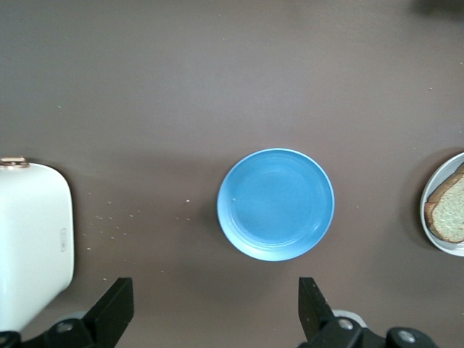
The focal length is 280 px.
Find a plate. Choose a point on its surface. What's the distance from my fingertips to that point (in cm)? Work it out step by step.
Where the fingertips would meet: pixel (216, 283), depth: about 16.4 cm
Plate: pixel (276, 199), depth: about 49.2 cm
Forward = object depth - fingertip depth = 49.2 - 16.4 = 32.8 cm
Right of the fingertips: about 8.4 cm
Down from the fingertips: about -2.3 cm
Total distance = sqrt(forward^2 + right^2 + down^2) = sqrt(32.8^2 + 8.4^2 + (-2.3)^2) = 33.9 cm
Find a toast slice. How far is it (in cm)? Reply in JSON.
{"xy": [444, 209], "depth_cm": 49.6}
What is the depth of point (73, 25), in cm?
43.1
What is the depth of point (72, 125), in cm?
45.9
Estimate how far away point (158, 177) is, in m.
0.481
